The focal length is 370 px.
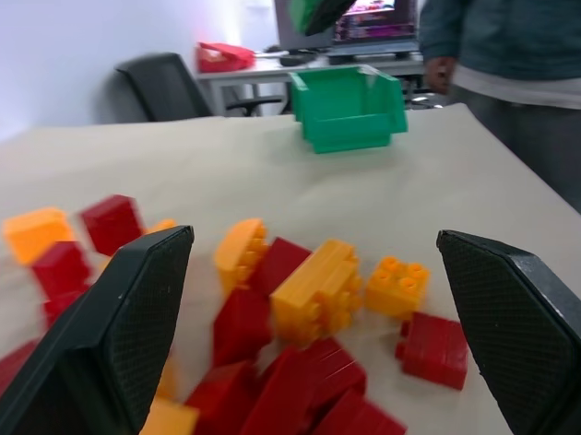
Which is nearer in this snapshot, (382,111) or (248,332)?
(248,332)

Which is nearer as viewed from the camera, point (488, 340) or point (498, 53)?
point (488, 340)

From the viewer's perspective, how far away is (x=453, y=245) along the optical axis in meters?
0.09

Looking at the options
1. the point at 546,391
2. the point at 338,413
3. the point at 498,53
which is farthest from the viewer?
the point at 498,53

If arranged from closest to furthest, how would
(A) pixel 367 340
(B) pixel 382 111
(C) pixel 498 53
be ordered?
1. (A) pixel 367 340
2. (B) pixel 382 111
3. (C) pixel 498 53

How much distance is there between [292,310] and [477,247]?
133 mm

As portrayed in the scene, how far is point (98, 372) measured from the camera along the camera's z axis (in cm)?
5.7

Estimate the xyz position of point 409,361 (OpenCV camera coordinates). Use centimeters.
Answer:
(6.3, 7.6, 19.0)

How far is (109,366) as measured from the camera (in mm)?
58

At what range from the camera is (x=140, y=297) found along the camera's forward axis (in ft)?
0.22

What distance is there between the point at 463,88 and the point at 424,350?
0.89m

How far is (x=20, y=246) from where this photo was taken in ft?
0.97

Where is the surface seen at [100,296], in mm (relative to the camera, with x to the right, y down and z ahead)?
(-34, 14, 64)

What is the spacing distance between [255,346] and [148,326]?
5.28 inches

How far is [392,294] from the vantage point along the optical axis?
0.729 feet

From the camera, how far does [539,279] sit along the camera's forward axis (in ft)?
0.23

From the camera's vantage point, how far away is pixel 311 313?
0.20 metres

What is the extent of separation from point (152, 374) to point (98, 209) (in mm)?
233

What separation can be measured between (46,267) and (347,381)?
8.10 inches

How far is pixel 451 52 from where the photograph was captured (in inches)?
35.85

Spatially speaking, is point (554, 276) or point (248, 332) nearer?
point (554, 276)

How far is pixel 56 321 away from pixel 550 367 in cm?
8.5

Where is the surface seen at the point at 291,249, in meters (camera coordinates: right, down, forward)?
(0.001, 0.022, 0.257)
